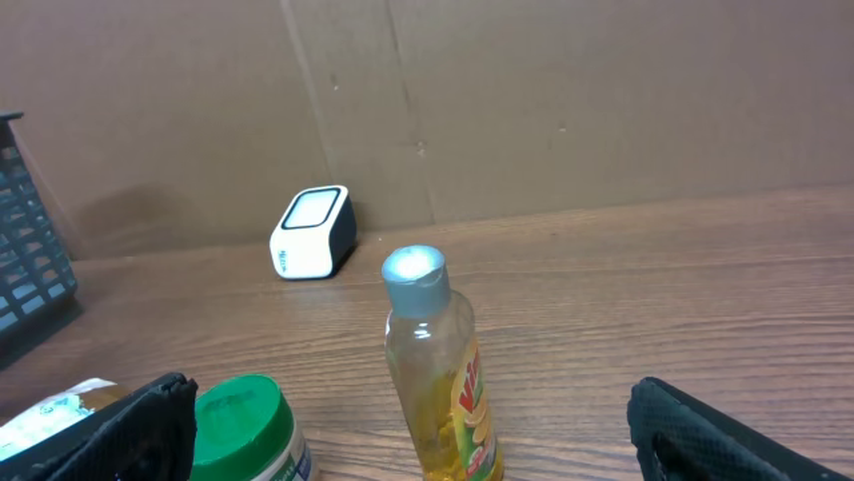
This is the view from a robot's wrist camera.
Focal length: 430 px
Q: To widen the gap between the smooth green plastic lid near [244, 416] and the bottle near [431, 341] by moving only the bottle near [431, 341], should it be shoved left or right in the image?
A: right
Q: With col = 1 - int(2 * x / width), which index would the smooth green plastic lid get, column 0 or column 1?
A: column 1
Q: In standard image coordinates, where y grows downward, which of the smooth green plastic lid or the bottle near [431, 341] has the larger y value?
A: the smooth green plastic lid
